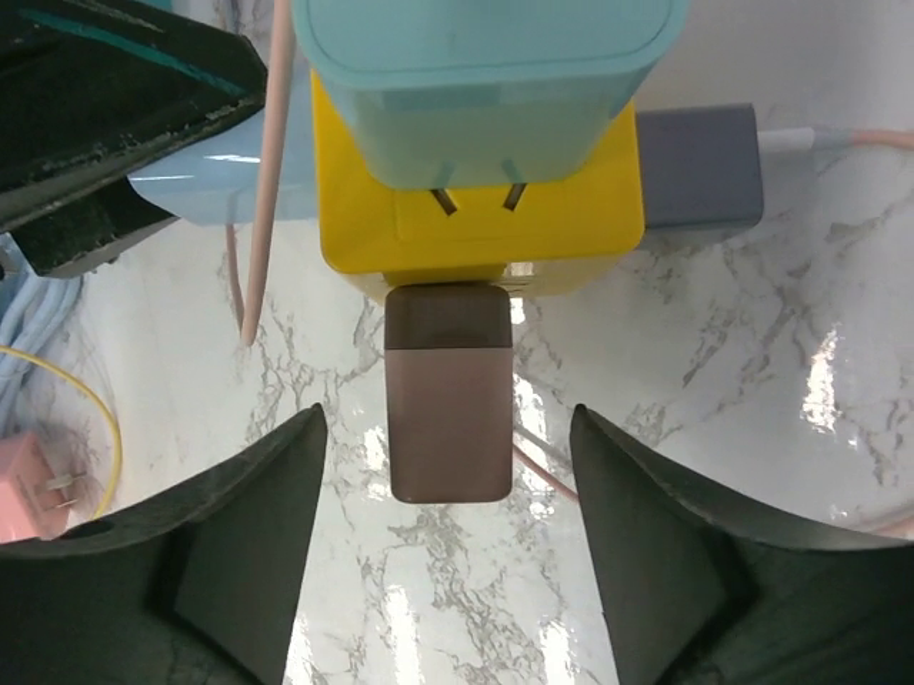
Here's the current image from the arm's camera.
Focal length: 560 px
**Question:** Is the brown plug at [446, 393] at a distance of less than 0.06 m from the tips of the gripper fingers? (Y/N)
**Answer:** Y.

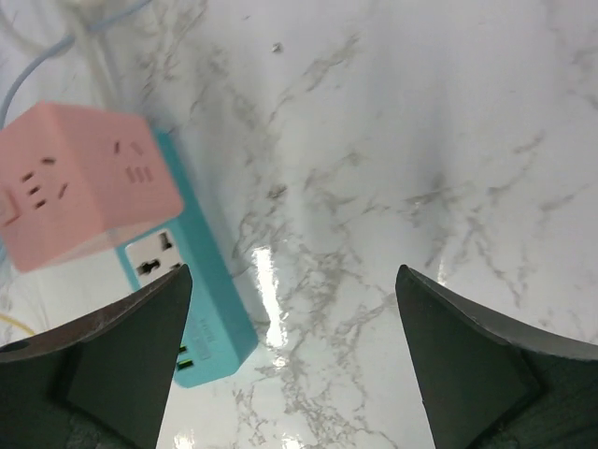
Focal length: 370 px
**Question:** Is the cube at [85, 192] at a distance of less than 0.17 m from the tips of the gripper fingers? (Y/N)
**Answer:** Y.

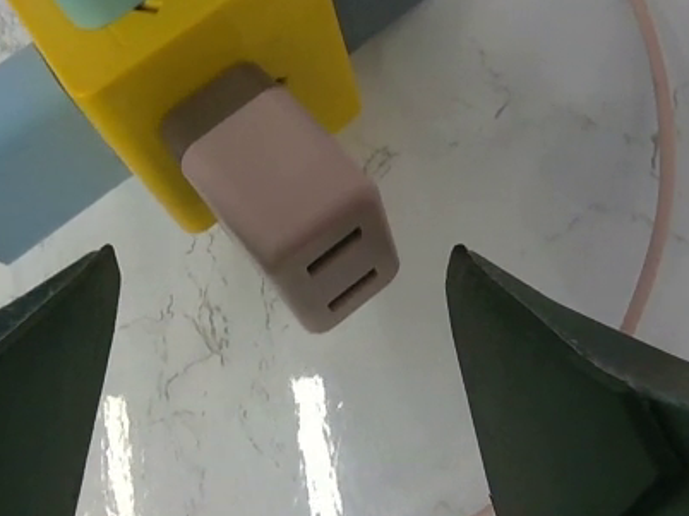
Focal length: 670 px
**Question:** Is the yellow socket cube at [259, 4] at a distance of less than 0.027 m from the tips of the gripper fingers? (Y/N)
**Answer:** N.

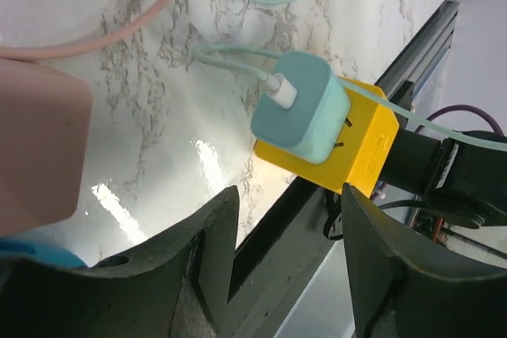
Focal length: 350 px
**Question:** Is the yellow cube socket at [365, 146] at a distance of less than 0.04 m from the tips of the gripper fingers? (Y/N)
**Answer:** N.

